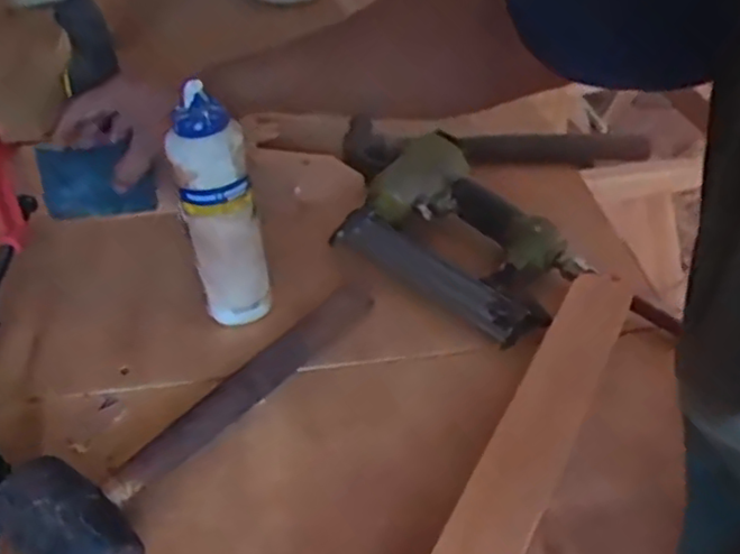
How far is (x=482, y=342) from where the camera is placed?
0.582m

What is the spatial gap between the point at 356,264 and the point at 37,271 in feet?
0.951

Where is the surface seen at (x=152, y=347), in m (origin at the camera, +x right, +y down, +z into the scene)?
(-0.185, 0.060, 0.595)

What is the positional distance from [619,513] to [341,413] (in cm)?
20.8

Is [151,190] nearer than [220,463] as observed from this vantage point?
No

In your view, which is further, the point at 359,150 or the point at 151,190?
the point at 359,150

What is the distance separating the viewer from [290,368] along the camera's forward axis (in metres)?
0.567

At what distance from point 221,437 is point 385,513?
0.131 m

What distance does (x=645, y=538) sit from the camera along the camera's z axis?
47.6 centimetres

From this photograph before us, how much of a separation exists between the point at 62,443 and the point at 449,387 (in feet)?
0.982

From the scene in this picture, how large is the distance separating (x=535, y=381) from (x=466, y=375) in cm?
6.9

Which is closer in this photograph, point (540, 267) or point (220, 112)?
point (220, 112)

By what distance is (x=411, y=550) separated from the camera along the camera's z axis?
476 millimetres

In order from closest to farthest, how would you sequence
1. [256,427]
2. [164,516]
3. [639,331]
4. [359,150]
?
[164,516]
[256,427]
[639,331]
[359,150]

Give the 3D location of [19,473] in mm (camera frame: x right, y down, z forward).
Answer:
(-224, 126, 441)

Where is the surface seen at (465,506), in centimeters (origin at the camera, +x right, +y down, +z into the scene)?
(6.0, 14.4, 44.3)

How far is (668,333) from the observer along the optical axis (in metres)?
0.590

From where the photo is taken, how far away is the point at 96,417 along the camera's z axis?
0.542 meters

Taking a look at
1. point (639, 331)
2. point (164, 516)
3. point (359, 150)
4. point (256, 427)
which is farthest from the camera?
point (359, 150)

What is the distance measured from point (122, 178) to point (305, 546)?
12.87 inches

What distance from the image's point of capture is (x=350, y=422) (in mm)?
541

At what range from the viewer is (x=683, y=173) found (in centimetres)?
146.5

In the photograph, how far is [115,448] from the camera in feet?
1.742
